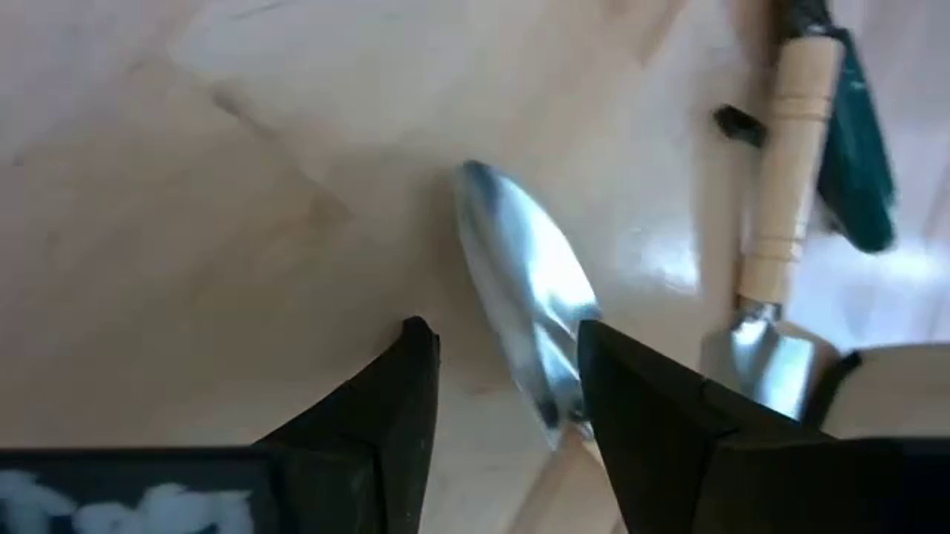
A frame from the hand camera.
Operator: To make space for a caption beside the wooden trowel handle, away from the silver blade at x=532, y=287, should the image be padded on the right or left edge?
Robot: Right
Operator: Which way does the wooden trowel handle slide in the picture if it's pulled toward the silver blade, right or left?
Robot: Left
